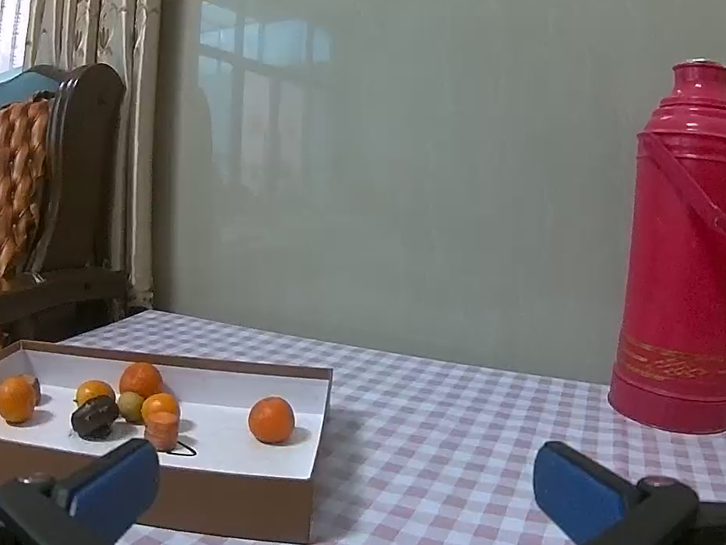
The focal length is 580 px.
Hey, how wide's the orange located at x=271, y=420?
Approximately 0.038 metres.

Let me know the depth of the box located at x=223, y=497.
Approximately 0.323 metres.

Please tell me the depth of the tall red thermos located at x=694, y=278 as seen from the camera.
Approximately 0.473 metres.

